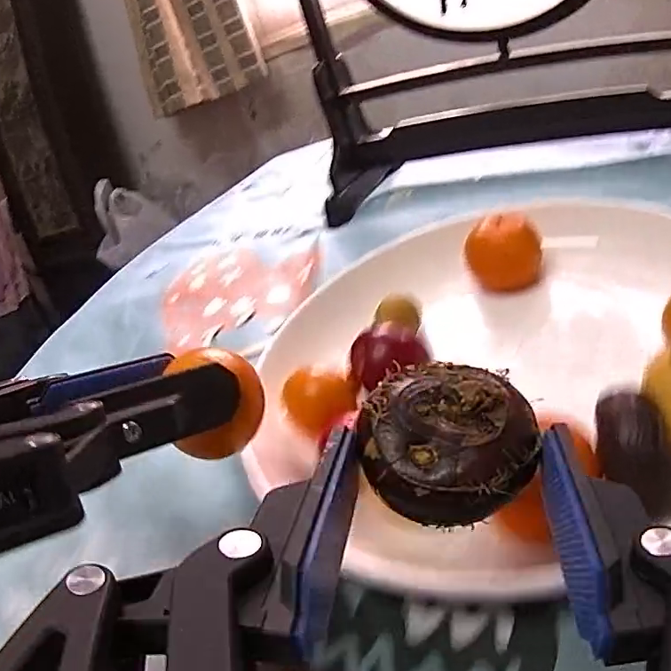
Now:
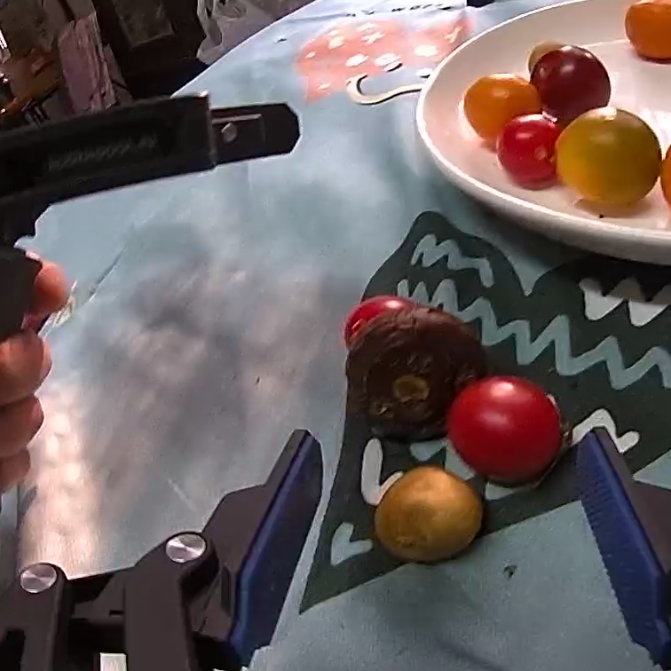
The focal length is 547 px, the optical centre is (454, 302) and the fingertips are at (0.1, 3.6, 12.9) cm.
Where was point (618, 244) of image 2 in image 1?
[426, 591]
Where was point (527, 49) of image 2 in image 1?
[368, 301]
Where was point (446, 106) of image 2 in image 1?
[275, 392]
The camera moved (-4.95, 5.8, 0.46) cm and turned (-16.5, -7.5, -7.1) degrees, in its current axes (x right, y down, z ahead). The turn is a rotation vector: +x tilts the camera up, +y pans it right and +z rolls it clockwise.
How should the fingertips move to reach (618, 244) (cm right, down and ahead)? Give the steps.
Same point in image 1: (426, 591)
Lens distortion: too large to triangulate
Estimated depth ≈ 16.6 cm
Right of the camera ≈ 5.2 cm
Down from the camera ≈ -1.8 cm
From the fingertips = (right, down, depth) − fingertips = (5.2, -1.8, 16.6) − (0.1, 3.6, 12.9) = (5.1, -5.4, 3.7) cm
Between the fingers? no
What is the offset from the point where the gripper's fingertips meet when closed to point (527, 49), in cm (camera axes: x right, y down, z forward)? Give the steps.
Same point in image 1: (368, 301)
Lens distortion: too large to triangulate
Estimated depth ≈ 31.0 cm
Right of the camera ≈ 4.5 cm
Down from the camera ≈ -15.6 cm
From the fingertips = (right, down, depth) − fingertips = (4.5, -15.6, 31.0) − (0.1, 3.6, 12.9) = (4.4, -19.2, 18.1) cm
Between the fingers? no
